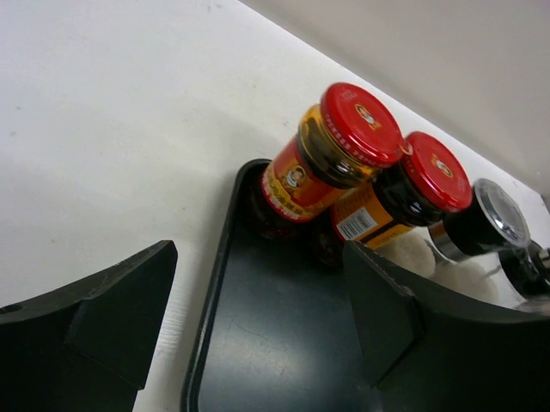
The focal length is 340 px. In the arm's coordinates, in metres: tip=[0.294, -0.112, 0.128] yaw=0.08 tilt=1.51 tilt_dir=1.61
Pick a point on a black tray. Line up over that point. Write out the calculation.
Black tray: pixel (278, 348)
Where the gripper would land: (176, 317)
Offset right in the image ≈ 0.081 m
Offset up in the image ≈ -0.011 m
Image right, in the arm's axes = (cos(yaw), sin(yaw)) = (cos(0.08), sin(0.08)) = (0.997, 0.080)
Image up, in the arm's axes = (-sin(yaw), cos(yaw)) = (-0.080, 0.997)
Move = offset right × image right + offset up × image up = 0.081 × (0.997, 0.080) + (-0.011) × (-0.080, 0.997) = (0.082, -0.004) m
Goal = tip + move = (0.294, -0.112) + (0.082, -0.004) = (0.376, -0.116) m
Length of the move = √(0.082² + (-0.004)²) = 0.082 m
Lined up to begin with (within 0.02 m)? 0.082 ≥ 0.02, so no
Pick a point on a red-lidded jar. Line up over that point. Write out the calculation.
Red-lidded jar: pixel (348, 137)
Where the gripper would land: (176, 317)
Offset right in the image ≈ 0.047 m
Offset up in the image ≈ 0.077 m
Image right, in the arm's axes = (cos(yaw), sin(yaw)) = (cos(0.08), sin(0.08)) = (0.997, 0.080)
Image up, in the arm's axes = (-sin(yaw), cos(yaw)) = (-0.080, 0.997)
Move = offset right × image right + offset up × image up = 0.047 × (0.997, 0.080) + 0.077 × (-0.080, 0.997) = (0.041, 0.081) m
Goal = tip + move = (0.294, -0.112) + (0.041, 0.081) = (0.335, -0.031) m
Length of the move = √(0.041² + 0.081²) = 0.091 m
Lined up to begin with (within 0.02 m)? 0.091 ≥ 0.02, so no
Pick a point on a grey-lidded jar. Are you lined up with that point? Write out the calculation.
Grey-lidded jar: pixel (491, 225)
Where the gripper would land: (176, 317)
Offset right in the image ≈ 0.190 m
Offset up in the image ≈ 0.063 m
Image right, in the arm's axes = (cos(yaw), sin(yaw)) = (cos(0.08), sin(0.08)) = (0.997, 0.080)
Image up, in the arm's axes = (-sin(yaw), cos(yaw)) = (-0.080, 0.997)
Move = offset right × image right + offset up × image up = 0.190 × (0.997, 0.080) + 0.063 × (-0.080, 0.997) = (0.184, 0.078) m
Goal = tip + move = (0.294, -0.112) + (0.184, 0.078) = (0.478, -0.034) m
Length of the move = √(0.184² + 0.078²) = 0.200 m
Lined up (within 0.02 m)? 0.200 ≥ 0.02, so no
